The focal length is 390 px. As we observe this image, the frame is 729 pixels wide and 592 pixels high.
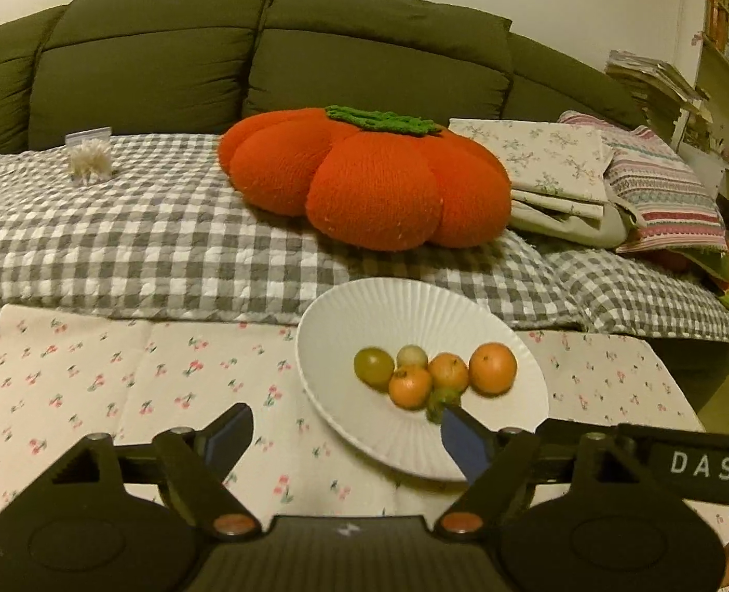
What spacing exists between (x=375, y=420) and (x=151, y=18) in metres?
0.927

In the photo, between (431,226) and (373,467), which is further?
(431,226)

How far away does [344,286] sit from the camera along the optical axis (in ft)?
1.126

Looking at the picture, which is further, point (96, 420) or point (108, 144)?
point (108, 144)

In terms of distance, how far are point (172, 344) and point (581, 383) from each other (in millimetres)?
405

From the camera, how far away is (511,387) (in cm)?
30.4

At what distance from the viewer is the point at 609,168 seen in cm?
58.4

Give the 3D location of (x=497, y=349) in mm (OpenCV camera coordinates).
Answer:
(107, 42, 296)

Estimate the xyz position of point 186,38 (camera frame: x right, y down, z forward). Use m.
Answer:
(-0.369, -0.560, 0.629)

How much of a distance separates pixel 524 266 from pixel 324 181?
0.890 ft

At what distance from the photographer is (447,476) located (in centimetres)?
20.9

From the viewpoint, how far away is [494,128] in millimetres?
659

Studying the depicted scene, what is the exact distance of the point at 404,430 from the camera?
26.3cm

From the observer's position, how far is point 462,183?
0.367 m

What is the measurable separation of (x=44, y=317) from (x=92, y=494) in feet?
1.102

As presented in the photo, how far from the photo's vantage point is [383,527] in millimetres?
59

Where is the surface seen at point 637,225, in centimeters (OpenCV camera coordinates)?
(44.7, -12.1, 51.1)

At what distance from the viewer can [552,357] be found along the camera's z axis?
37.3 centimetres

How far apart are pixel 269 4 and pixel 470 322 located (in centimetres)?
84.4

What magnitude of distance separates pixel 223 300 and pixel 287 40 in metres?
0.671

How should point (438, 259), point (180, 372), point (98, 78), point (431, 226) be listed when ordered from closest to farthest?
1. point (180, 372)
2. point (431, 226)
3. point (438, 259)
4. point (98, 78)

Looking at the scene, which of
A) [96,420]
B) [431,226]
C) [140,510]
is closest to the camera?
[140,510]

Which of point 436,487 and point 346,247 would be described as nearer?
point 436,487
